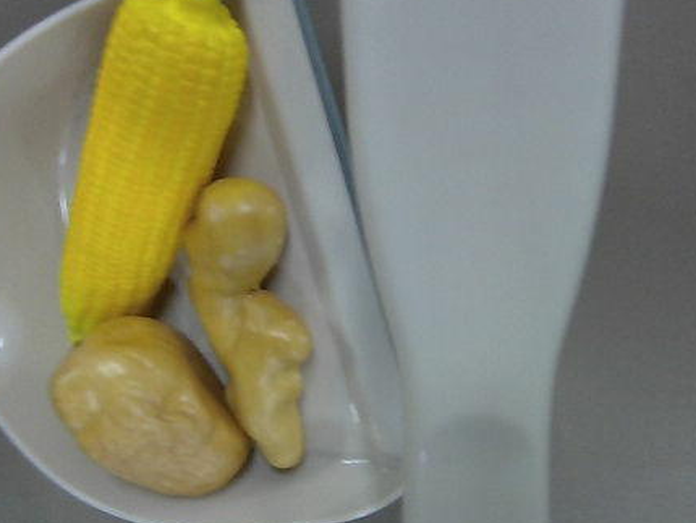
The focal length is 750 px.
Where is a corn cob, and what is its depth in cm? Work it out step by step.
Position in the image: (172, 72)
Opposite edges: (91, 118), (221, 147)
Span in pixels = √((221 − 91)² + (147 − 118)²) = 133 px
Actual span ≈ 5.1 cm
Depth = focal length × actual span ÷ span in pixels = 750 × 5.1 ÷ 133 = 28.8 cm
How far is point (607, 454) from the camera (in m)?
0.370
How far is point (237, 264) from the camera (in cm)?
31.6
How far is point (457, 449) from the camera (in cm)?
14.8
